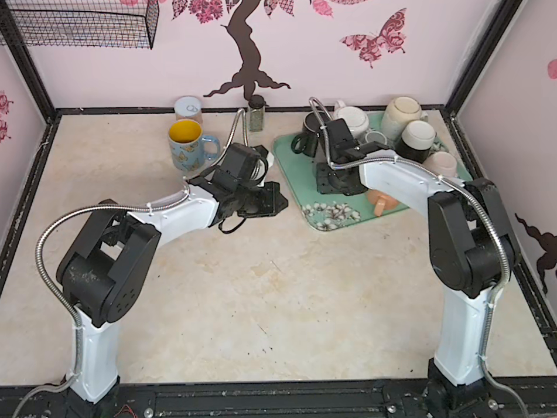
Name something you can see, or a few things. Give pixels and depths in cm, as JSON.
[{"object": "glass spice jar black lid", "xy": [256, 103], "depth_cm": 112.9}, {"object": "white pink tape roll", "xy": [187, 107], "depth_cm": 115.9}, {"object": "cream beige mug", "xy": [400, 110], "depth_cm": 110.6}]
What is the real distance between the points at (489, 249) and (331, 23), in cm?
70.9
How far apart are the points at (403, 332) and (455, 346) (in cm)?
23.6
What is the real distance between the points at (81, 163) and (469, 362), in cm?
93.0
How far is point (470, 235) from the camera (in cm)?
53.7
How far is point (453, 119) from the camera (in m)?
1.270
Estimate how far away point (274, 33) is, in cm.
110.5
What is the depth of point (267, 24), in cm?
108.4
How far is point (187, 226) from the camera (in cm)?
64.3
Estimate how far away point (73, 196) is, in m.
1.053
